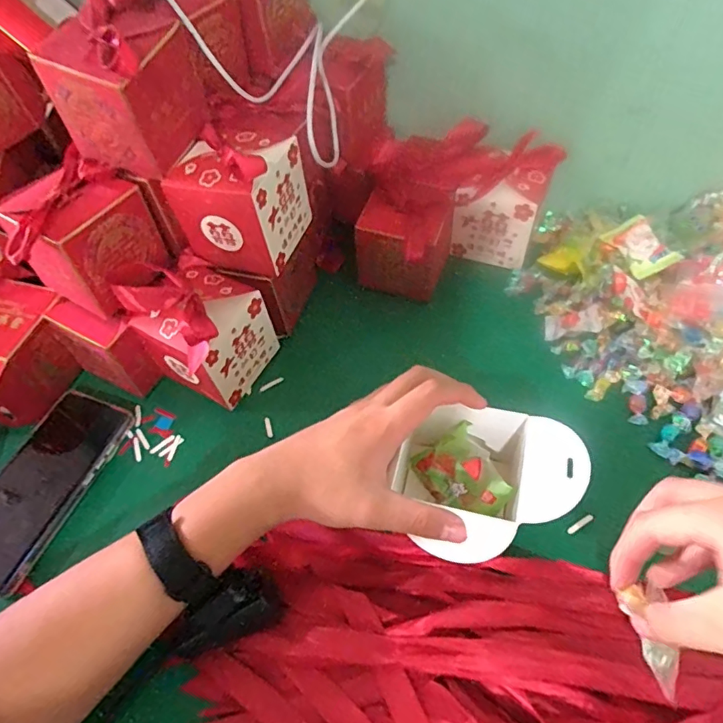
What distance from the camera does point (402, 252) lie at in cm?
50.7

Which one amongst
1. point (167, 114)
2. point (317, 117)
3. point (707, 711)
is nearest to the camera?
point (707, 711)

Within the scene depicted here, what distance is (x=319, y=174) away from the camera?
492 mm

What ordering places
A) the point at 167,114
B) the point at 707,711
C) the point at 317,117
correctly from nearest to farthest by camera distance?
the point at 707,711 < the point at 167,114 < the point at 317,117

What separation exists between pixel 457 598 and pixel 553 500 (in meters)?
0.099

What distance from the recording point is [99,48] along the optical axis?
0.338m

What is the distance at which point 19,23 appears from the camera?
601 mm

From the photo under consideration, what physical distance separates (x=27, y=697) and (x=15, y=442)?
0.231 metres

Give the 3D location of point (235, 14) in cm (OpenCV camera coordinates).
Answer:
(-10.9, -29.8, 43.4)

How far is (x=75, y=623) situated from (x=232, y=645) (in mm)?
99

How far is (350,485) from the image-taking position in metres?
0.323

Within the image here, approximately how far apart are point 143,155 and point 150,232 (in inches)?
2.59

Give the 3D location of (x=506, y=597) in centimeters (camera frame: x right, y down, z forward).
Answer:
(10.0, 16.3, 35.4)

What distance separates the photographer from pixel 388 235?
0.499m

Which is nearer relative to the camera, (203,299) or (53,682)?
(53,682)

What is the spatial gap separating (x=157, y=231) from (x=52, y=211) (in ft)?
0.261

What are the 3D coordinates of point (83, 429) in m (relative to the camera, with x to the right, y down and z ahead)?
(-0.283, 0.069, 0.514)

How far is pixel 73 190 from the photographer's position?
395 millimetres

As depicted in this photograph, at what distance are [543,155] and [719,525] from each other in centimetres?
39.6

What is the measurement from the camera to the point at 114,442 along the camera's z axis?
0.453m

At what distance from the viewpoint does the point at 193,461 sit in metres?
0.459

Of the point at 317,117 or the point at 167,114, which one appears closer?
the point at 167,114

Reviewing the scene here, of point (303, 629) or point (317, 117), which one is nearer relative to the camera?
point (303, 629)
